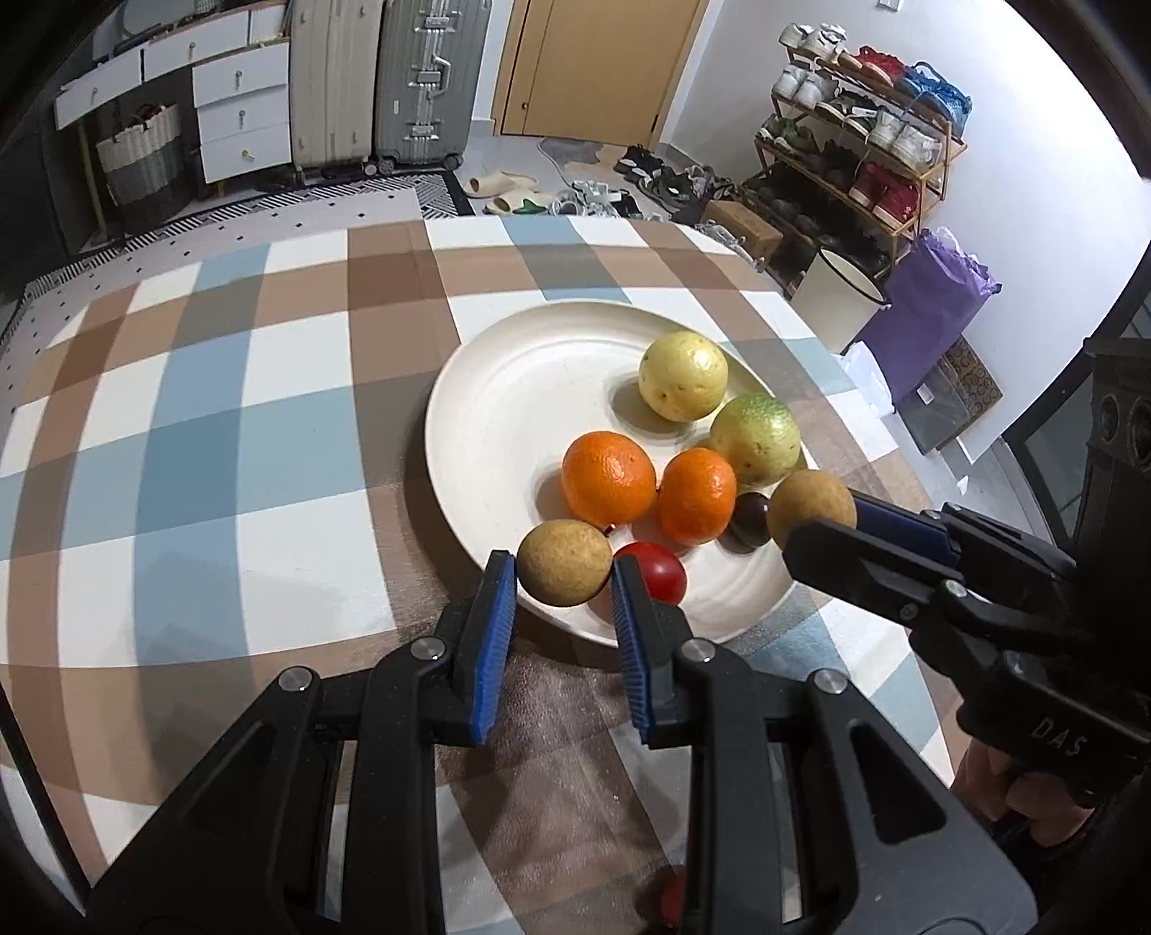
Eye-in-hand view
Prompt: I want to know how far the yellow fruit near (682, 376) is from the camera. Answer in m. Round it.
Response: 0.21 m

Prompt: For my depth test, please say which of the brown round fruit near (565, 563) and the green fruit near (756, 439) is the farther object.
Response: The green fruit

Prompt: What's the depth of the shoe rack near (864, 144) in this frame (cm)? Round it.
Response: 87 cm

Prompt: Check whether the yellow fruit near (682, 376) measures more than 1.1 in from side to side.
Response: Yes

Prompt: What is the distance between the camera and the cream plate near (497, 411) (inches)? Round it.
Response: 8 in

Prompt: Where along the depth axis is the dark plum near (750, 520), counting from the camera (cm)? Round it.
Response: 19 cm

